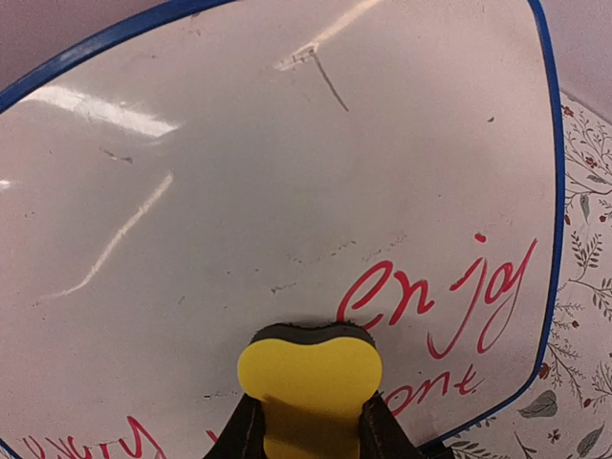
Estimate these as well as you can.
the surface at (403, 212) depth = 9.0 centimeters.
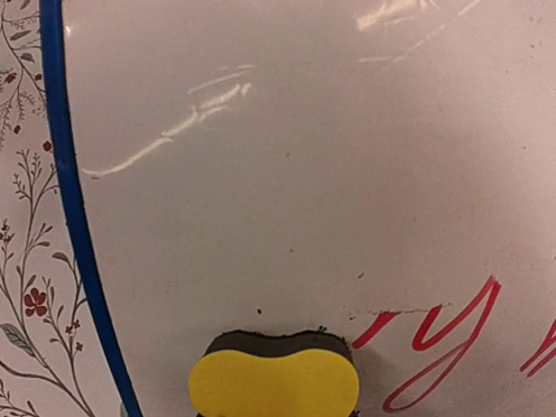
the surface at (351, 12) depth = 6.4 centimeters.
